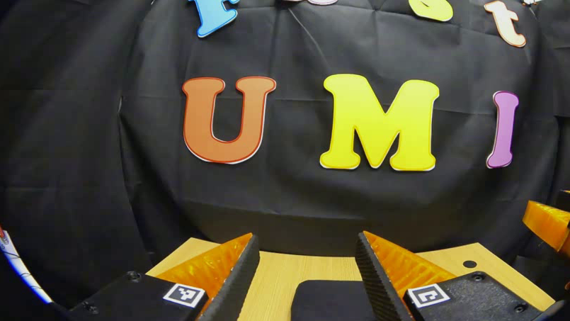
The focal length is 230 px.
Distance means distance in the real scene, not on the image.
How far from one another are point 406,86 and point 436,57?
0.586ft

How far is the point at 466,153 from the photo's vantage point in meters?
0.515

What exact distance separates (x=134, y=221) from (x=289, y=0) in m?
1.026

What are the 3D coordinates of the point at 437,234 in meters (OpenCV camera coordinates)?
(0.481, 0.287, 0.575)

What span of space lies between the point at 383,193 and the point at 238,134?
0.451 meters

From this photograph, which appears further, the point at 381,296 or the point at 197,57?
the point at 197,57

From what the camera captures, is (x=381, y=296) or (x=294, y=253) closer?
(x=381, y=296)

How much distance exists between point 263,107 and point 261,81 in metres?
0.085

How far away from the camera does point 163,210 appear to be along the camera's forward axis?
718mm

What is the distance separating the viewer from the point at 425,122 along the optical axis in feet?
1.775

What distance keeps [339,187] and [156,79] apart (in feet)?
2.326

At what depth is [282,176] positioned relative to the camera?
0.624m

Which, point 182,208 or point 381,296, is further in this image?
point 182,208

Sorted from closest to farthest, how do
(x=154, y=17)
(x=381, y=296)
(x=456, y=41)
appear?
(x=381, y=296), (x=456, y=41), (x=154, y=17)

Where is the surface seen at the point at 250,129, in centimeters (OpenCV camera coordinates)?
(-9.8, -9.7, 62.3)

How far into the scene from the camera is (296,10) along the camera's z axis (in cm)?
55.9

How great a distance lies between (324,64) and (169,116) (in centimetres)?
51.2

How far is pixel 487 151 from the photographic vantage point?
0.490m

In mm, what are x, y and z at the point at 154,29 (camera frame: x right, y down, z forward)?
(-518, -534, 610)

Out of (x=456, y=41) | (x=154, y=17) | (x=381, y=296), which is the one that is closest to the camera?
(x=381, y=296)

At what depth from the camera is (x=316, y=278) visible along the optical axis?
0.539 m

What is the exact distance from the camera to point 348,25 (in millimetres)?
542

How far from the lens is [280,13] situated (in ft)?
1.873
